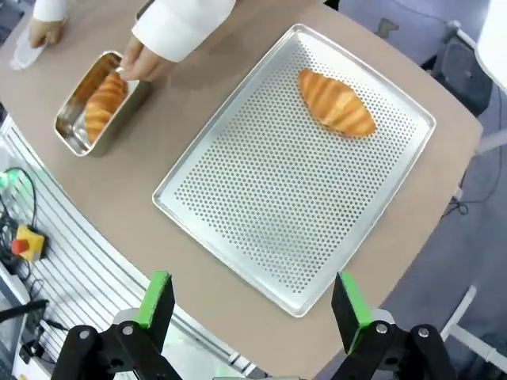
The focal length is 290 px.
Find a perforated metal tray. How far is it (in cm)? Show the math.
Position in the image: (282, 197)
Edges: (221, 106), (373, 224)
Apparent size = √((373 - 221)² + (224 - 106)²) = 192 px
Real size ≈ 30.8 cm
Distance = focal length × real size / apparent size = 290 × 30.8 / 192 = 46.5 cm
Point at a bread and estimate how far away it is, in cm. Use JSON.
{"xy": [333, 103], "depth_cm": 39.7}
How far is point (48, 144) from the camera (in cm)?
49.0
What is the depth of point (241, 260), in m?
0.437
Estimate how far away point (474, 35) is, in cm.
127.8
